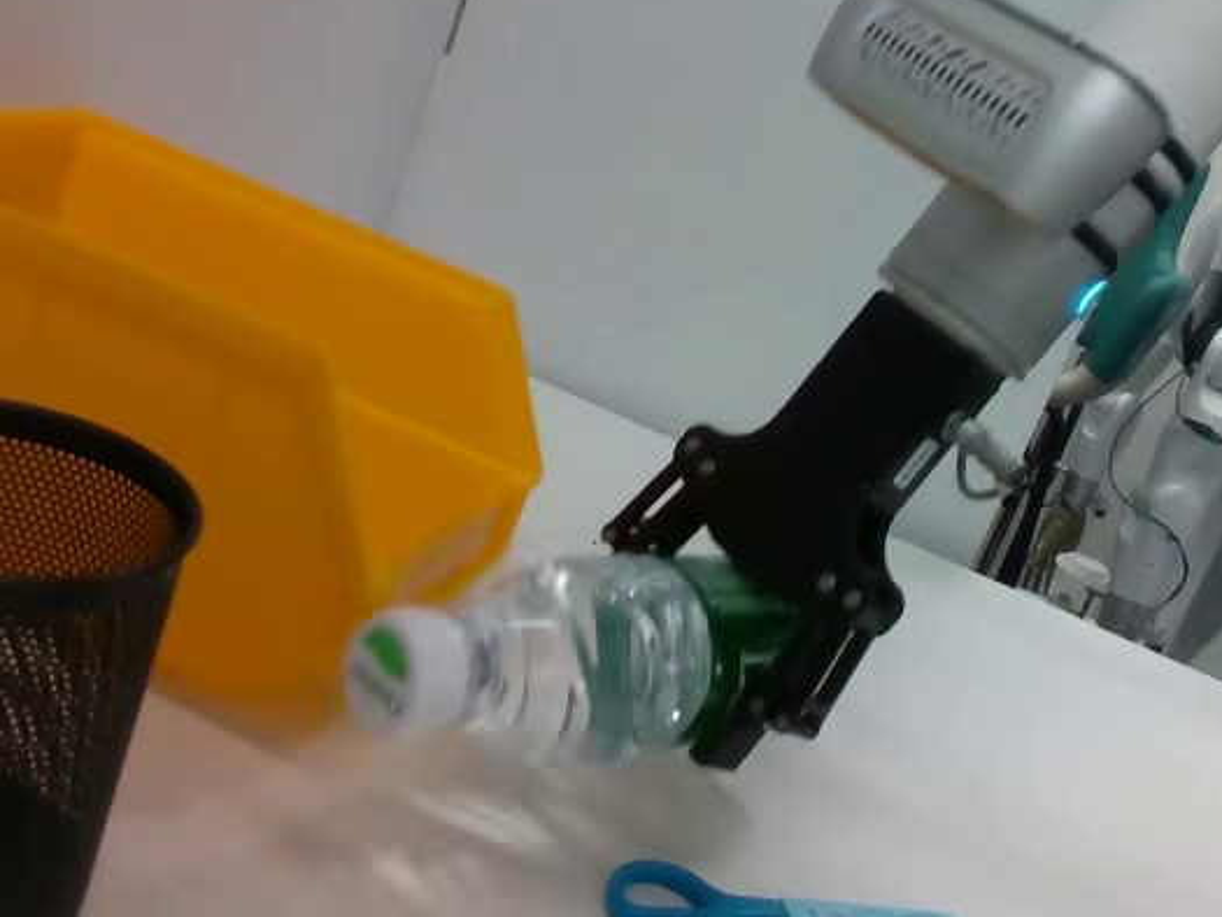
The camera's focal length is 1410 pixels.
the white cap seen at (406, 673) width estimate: 3.1 centimetres
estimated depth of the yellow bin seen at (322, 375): 39.0 centimetres
